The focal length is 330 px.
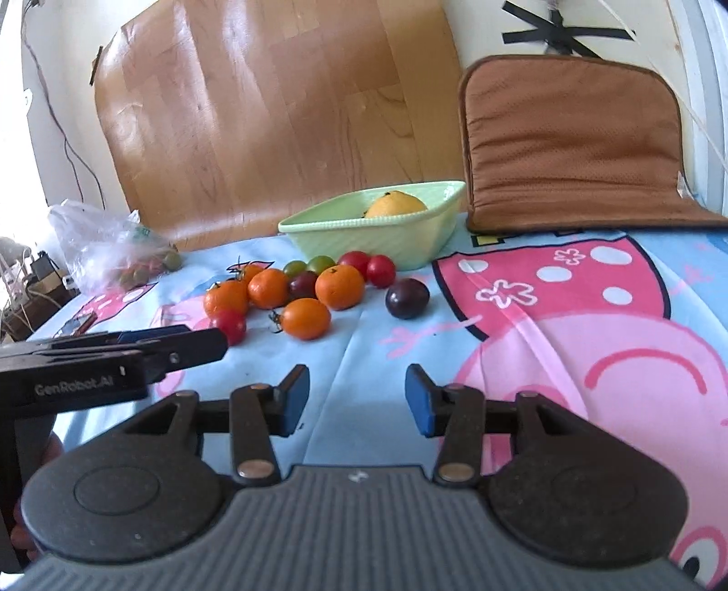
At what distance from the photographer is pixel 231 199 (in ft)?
2.004

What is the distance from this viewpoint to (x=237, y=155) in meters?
0.555

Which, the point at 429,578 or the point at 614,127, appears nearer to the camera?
the point at 429,578

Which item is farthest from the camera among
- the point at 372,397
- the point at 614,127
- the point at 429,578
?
the point at 614,127

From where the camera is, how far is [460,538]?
0.039 meters

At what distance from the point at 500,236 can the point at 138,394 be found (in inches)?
13.44

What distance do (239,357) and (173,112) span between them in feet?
1.886

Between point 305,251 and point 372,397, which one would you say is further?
point 305,251

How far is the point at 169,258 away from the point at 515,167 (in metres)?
0.570

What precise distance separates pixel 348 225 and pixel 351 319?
8.8cm

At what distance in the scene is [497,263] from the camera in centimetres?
27.5

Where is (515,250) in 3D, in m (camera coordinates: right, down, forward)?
(0.150, -0.039, 0.292)

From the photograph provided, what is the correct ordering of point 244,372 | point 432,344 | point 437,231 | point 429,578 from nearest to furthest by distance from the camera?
point 429,578 → point 432,344 → point 244,372 → point 437,231

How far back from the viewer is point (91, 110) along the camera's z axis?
0.567 m

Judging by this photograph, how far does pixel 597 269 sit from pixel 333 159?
0.425 m

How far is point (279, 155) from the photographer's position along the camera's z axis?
537mm

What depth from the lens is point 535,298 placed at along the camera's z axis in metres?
0.214

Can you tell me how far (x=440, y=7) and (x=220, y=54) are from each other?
37.4 cm

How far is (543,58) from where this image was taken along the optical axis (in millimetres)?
340

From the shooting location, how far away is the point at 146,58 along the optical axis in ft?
1.554

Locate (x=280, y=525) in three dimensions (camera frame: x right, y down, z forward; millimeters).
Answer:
(-11, 36, 42)

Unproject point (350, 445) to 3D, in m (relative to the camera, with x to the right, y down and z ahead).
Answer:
(-0.002, 0.072, 0.148)

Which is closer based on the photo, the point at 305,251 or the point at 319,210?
the point at 305,251
